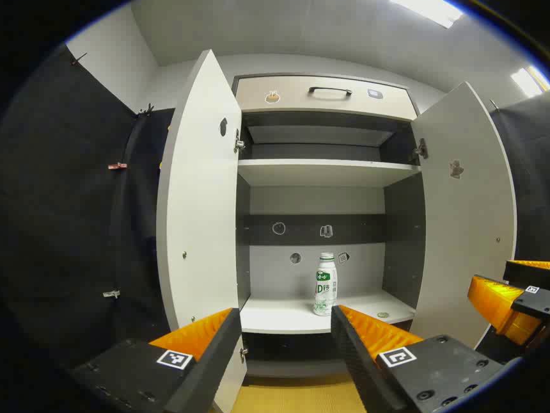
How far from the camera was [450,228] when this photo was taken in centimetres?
32.0

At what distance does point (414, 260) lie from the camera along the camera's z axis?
1.526ft

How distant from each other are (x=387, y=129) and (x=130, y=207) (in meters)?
1.178

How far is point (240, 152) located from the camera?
0.518 meters

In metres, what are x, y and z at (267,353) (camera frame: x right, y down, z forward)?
(-0.033, 0.553, 0.516)

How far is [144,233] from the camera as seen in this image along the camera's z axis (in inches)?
34.63

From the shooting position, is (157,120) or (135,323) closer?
(135,323)

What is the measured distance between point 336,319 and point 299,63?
1618mm

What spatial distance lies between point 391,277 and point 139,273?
1137mm

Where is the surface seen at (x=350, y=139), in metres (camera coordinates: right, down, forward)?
(0.265, -0.272, 0.661)

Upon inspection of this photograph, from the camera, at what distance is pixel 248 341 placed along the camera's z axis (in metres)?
0.523

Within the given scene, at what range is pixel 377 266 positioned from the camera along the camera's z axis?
674 millimetres

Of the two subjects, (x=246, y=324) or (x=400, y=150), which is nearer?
(x=246, y=324)

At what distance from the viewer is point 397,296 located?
0.533 m

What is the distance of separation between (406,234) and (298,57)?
1.499 meters

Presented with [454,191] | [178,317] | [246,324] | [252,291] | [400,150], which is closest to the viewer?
[178,317]

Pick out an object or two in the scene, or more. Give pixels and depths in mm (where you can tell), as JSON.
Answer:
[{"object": "cabinet shelf", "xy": [284, 315], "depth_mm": 502}, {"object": "small plastic bottle", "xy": [325, 284], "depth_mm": 500}, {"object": "bare white shelf", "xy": [326, 171], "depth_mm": 533}, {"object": "dark handle", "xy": [330, 90], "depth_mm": 476}, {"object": "wooden floor", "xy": [291, 401]}]

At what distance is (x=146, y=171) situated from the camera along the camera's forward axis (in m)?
0.916
